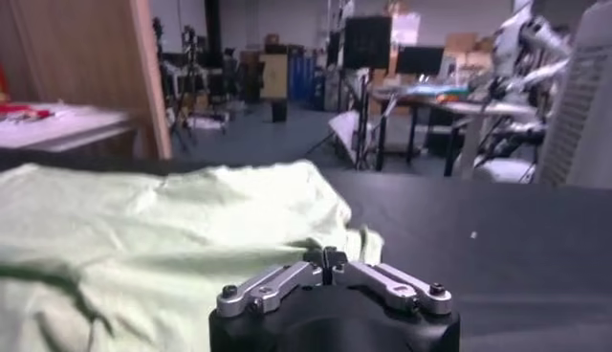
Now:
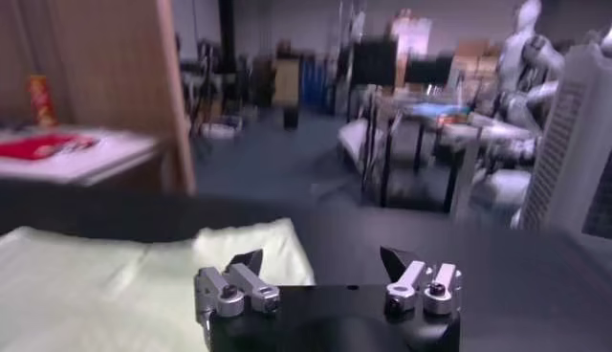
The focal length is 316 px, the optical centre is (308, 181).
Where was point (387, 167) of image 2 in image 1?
[381, 157]
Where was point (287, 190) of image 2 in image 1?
hidden
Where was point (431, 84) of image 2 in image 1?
[423, 74]
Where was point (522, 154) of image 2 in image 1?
[530, 131]
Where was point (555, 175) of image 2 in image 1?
[572, 147]
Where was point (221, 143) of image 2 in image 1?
[207, 136]
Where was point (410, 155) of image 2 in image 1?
[403, 147]
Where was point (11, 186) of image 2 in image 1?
out of view
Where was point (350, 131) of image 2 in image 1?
[341, 121]
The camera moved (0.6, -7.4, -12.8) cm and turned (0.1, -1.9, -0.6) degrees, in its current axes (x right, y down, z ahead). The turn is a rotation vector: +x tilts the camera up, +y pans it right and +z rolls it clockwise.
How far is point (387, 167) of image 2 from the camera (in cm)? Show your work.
In image 1: (381, 157)
Lens distortion: small
Without the rotation = (381, 157) rotated by (-0.1, 1.9, 0.6) degrees = (392, 158)
Parallax in y = 158 - 167 = -9 px, too small to triangulate
Estimated depth ≈ 227.5 cm
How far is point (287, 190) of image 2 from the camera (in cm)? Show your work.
In image 1: hidden, so can't triangulate
Estimated depth ≈ 281.3 cm
